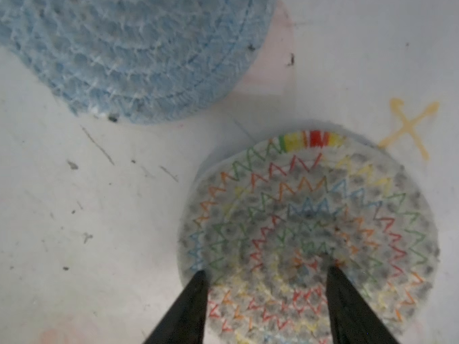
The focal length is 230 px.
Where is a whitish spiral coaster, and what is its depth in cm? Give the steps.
Pixel: (312, 201)
Endpoints: (179, 236), (437, 237)
Span in the image = sqrt((437 - 179)**2 + (237 - 236)**2) = 258 px
Real span ~ 10.7 cm
Distance from the camera = focal length * real span / span in the image = 230 * 10.7 / 258 = 9.5 cm
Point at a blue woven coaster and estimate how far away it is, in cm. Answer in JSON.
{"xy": [136, 23], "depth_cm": 7.9}
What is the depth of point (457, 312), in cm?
10.1
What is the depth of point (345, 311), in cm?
7.3
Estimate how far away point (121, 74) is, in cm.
8.6
